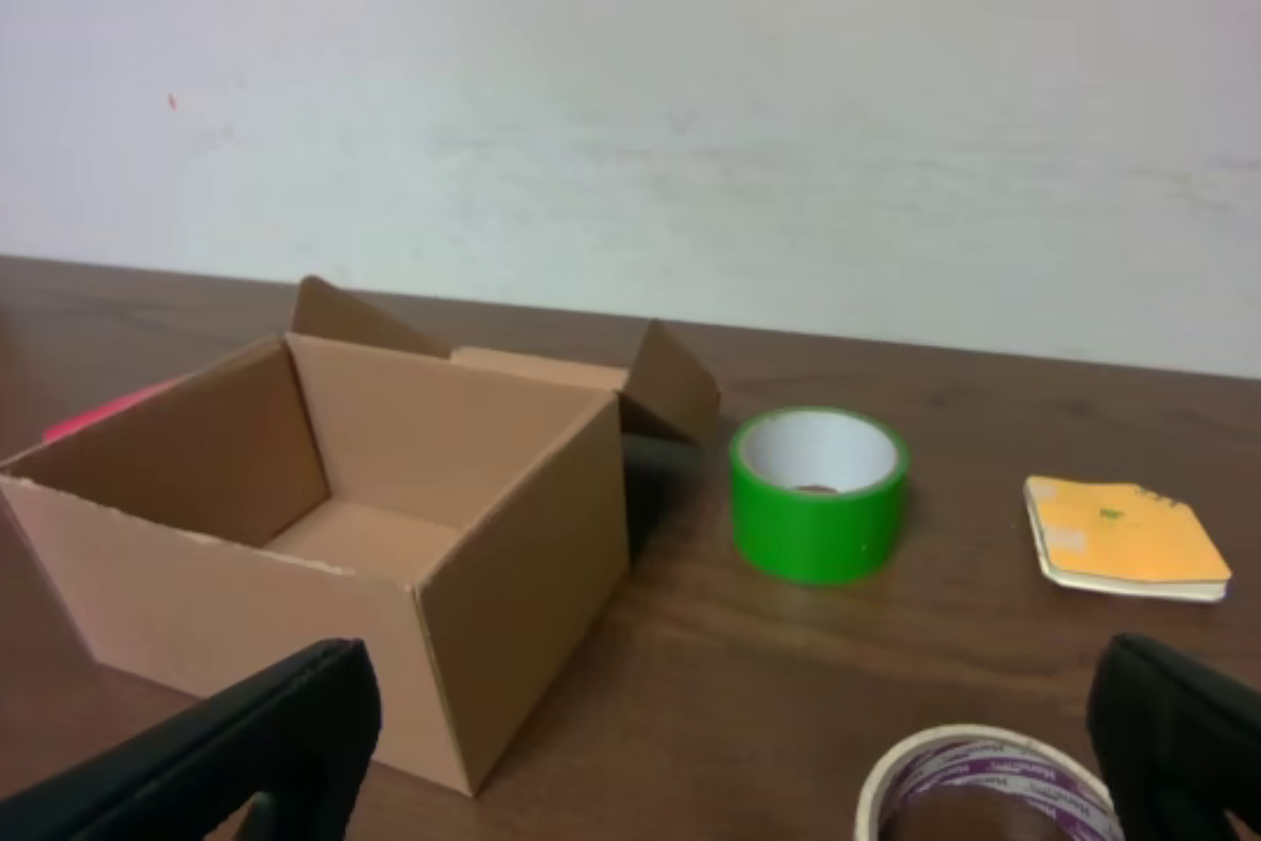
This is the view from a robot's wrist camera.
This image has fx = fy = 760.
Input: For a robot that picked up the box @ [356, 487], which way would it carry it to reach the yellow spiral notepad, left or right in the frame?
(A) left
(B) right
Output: B
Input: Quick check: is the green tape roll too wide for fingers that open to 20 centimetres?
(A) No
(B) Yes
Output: A
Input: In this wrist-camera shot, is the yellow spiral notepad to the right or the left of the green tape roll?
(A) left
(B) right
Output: B
